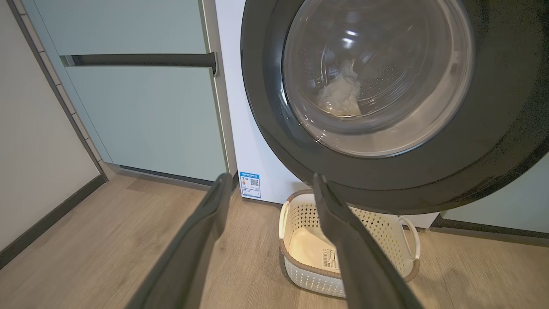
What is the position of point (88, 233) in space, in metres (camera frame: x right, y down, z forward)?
(-0.673, 0.300, 0.736)

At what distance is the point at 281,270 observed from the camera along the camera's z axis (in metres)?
0.574

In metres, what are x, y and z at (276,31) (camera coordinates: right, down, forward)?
(0.007, -0.240, 0.416)

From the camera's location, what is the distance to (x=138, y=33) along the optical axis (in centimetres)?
50.8

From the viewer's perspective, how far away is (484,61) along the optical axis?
0.331 m

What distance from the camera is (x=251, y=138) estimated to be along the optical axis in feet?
1.965

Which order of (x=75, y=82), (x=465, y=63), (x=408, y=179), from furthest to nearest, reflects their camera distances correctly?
1. (x=75, y=82)
2. (x=408, y=179)
3. (x=465, y=63)

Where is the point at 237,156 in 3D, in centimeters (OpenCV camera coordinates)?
(-11.1, 1.7, 65.7)

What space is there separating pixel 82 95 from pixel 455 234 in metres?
1.331

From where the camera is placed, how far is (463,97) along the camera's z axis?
37.0 cm

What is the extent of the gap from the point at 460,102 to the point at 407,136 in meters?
0.115

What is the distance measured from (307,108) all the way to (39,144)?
37.44 inches

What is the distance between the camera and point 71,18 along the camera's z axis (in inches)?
21.39

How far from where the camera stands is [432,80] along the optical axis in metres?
0.405

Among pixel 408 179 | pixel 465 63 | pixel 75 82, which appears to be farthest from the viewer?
pixel 75 82

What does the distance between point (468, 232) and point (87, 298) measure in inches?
44.66

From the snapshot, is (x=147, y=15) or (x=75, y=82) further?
(x=75, y=82)

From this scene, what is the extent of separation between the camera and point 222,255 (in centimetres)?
62.9

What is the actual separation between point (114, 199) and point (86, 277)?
332 mm

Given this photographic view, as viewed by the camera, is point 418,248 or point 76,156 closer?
point 418,248

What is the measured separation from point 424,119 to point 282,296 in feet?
1.750

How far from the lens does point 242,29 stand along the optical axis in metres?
0.410

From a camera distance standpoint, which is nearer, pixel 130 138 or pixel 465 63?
pixel 465 63
